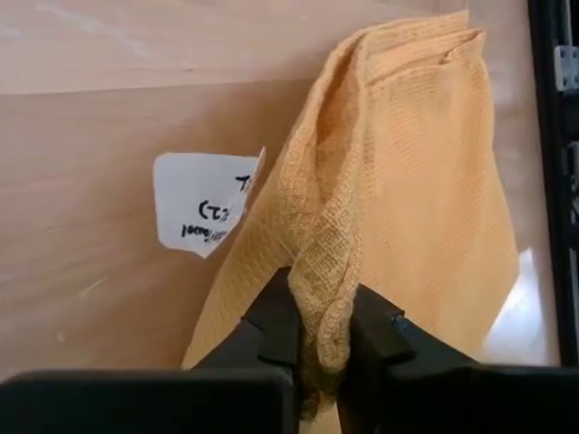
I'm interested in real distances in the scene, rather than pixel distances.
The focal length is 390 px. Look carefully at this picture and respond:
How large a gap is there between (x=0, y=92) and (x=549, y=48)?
0.539 m

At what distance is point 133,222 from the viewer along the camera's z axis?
0.145 meters

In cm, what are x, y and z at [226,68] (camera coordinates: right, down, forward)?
(-2.9, -6.7, 17.5)

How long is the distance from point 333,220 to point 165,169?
8.7 cm

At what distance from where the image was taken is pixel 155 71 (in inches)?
5.99

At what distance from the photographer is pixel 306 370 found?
77mm

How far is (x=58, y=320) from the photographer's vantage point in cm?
12.7

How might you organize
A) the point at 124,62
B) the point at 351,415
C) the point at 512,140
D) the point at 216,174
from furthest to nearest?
the point at 512,140, the point at 216,174, the point at 124,62, the point at 351,415

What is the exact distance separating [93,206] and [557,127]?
520mm

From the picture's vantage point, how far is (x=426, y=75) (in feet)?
0.837

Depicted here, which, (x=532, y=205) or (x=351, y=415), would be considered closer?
(x=351, y=415)

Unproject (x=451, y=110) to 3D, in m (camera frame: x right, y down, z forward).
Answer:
(0.112, -0.074, 0.276)

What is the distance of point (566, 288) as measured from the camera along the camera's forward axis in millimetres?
504

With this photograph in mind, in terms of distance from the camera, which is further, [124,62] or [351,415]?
[124,62]

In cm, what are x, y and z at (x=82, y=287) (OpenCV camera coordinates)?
(-7.2, 2.5, 13.2)

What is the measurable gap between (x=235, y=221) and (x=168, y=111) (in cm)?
5.5

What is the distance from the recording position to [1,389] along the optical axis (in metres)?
0.035

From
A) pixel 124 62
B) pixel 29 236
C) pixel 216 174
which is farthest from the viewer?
pixel 216 174

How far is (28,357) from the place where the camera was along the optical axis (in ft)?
0.395

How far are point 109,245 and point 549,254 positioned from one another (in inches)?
21.11

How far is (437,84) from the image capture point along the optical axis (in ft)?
0.863

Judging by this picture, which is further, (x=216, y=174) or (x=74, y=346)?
(x=216, y=174)

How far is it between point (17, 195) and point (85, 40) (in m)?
0.060
